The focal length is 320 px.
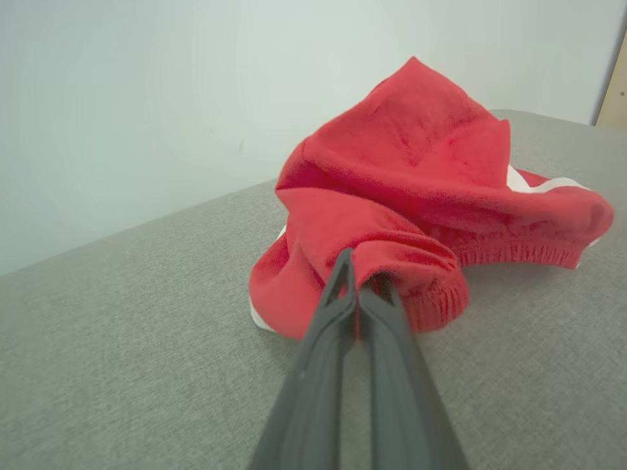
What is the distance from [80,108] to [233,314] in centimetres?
37.6

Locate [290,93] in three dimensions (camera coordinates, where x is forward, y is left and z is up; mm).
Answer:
(530, 35, 230)

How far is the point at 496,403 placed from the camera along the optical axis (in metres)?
0.138

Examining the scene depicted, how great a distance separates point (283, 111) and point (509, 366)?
49.4 cm

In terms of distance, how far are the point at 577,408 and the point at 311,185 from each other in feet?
0.558

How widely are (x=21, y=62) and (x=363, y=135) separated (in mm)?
427

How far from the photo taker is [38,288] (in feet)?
0.876

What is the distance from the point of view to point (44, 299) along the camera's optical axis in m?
0.252

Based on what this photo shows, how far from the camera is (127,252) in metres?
0.290

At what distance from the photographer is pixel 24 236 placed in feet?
1.441

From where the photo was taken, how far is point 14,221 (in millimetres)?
428

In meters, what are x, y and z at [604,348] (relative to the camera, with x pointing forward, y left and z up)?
(0.151, -0.162, -0.063)

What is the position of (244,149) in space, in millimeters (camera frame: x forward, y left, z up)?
(533, 108, 136)

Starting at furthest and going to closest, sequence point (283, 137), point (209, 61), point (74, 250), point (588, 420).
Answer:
1. point (283, 137)
2. point (209, 61)
3. point (74, 250)
4. point (588, 420)

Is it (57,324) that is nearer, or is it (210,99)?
(57,324)

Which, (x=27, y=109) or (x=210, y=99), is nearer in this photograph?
(x=27, y=109)

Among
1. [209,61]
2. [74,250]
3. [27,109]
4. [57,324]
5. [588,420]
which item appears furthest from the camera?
[209,61]

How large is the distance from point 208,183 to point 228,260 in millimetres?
308

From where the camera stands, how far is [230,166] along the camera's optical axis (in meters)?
0.533

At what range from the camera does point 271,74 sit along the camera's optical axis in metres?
0.505

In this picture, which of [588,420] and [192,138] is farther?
[192,138]

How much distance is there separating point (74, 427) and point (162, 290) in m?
0.094

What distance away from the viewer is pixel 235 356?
7.00 inches
